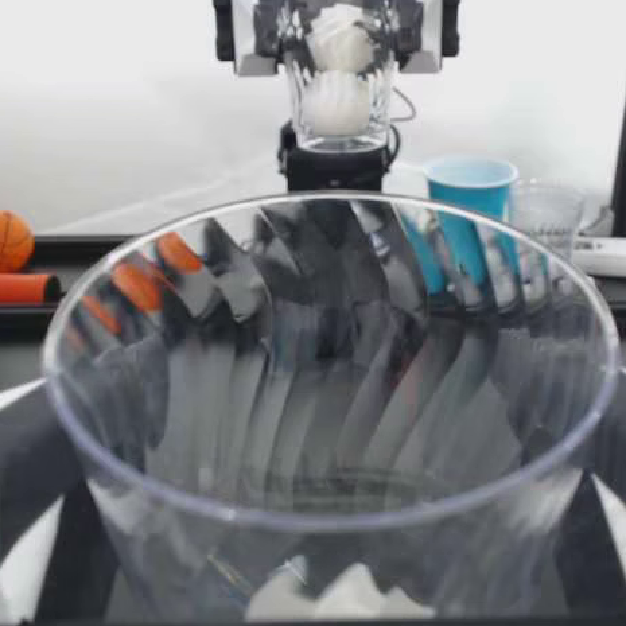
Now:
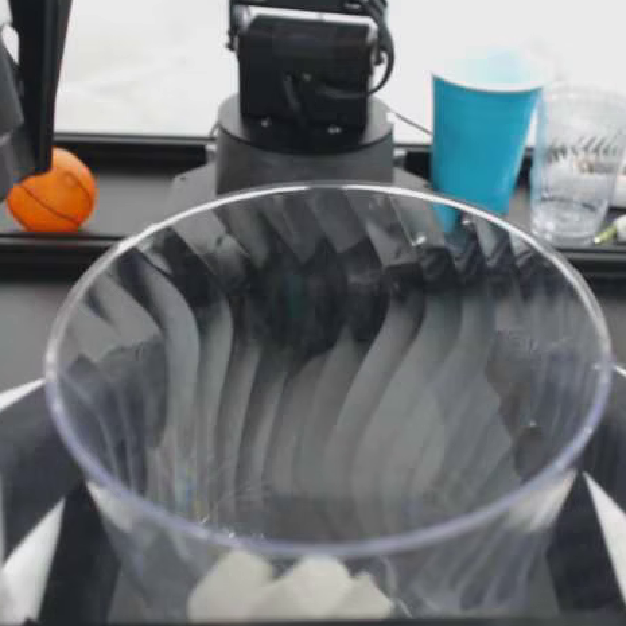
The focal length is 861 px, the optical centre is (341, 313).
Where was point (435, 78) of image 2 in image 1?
[430, 181]
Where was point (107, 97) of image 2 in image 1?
[175, 211]
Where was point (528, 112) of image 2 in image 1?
[501, 203]
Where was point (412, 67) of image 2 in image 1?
[415, 178]
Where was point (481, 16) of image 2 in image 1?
[466, 136]
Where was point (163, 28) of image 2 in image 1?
[219, 157]
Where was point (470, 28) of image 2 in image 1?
[458, 146]
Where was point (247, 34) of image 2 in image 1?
[293, 154]
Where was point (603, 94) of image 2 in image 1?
[557, 188]
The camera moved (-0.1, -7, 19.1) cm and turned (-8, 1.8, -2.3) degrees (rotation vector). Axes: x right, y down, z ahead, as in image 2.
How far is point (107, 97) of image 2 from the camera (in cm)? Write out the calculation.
Match in image 1: (175, 211)
Lens distortion: small
Without the rotation = (175, 211) rotated by (8, -1.8, 2.3) degrees = (149, 78)
Shift in x = 149 - 107 = 42 px
Pixels from centre = 149 - 341 = -192 px
Depth = (focal length * move right - pixels from centre * move ahead) / shift = (861 * (-0.1) - (-192) * 19.1) / 42 = (-86.1 - (-3667.2)) / 42 = 3581.1 / 42 = 85.3 cm
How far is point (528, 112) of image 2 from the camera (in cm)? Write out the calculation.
Match in image 1: (501, 203)
Lens distortion: small
Without the rotation = (501, 203) rotated by (8, -1.8, 2.3) degrees = (484, 85)
Shift in x = 484 - 528 = -44 px
Pixels from centre = 484 - 341 = 143 px
Depth = (focal length * move right - pixels from centre * move ahead) / shift = (861 * (-0.1) - 143 * 19.1) / (-44) = (-86.1 - 2731.3) / (-44) = -2817.4 / (-44) = 64.0 cm
